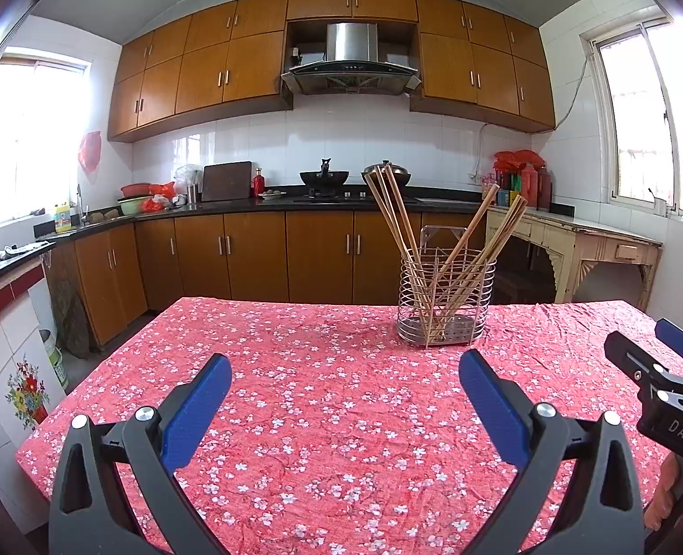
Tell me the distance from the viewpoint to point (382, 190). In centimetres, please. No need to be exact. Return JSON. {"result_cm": 36}
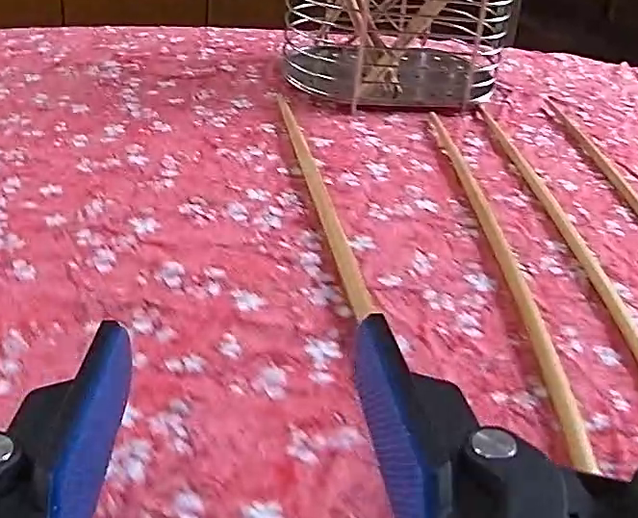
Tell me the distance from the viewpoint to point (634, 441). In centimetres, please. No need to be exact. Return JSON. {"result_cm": 18}
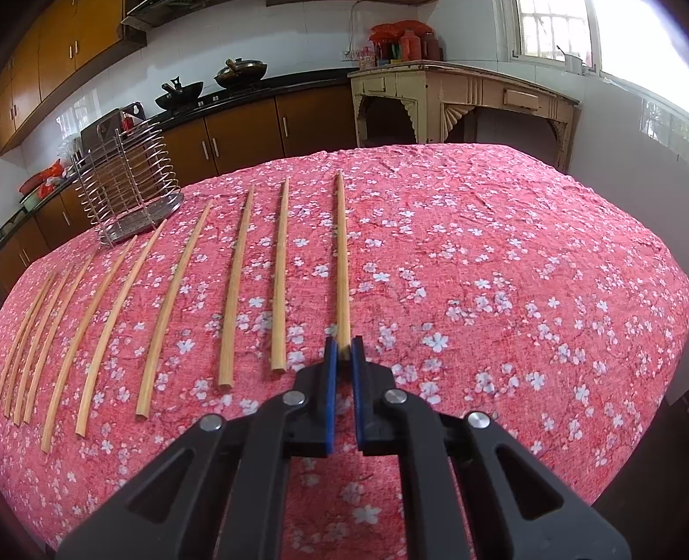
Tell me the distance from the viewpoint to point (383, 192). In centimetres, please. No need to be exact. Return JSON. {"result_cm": 26}
